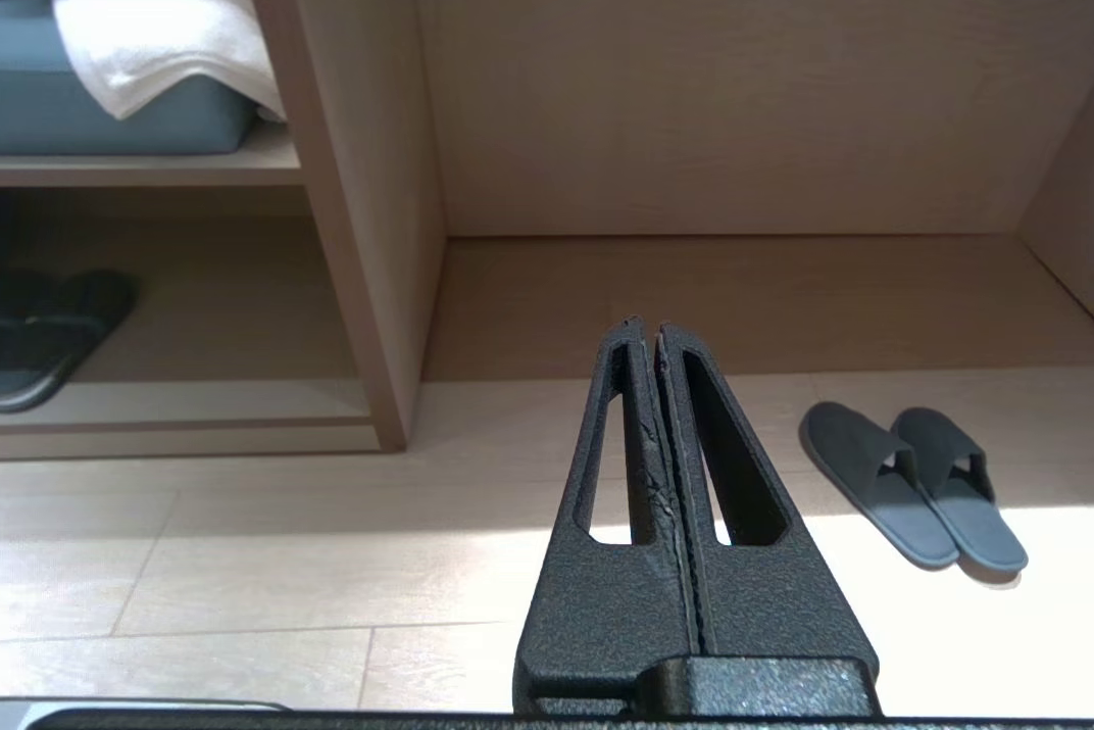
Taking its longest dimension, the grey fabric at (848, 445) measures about 26.1 cm.
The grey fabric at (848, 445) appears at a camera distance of 90.3 cm.
